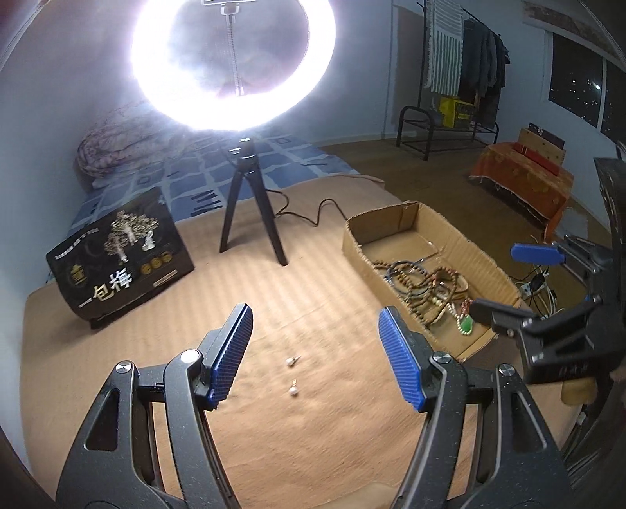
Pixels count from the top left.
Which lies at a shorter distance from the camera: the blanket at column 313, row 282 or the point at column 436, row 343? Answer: The point at column 436, row 343 is nearer the lens.
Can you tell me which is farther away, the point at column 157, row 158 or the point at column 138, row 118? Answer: The point at column 157, row 158 is further.
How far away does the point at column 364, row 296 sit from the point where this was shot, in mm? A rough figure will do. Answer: About 338 millimeters.
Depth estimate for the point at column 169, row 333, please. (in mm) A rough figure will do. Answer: Around 284 millimeters.
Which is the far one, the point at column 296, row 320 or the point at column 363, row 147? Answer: The point at column 363, row 147 lies farther out.
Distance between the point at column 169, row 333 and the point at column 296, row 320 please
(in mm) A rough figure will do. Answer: That's roughly 186 millimeters.
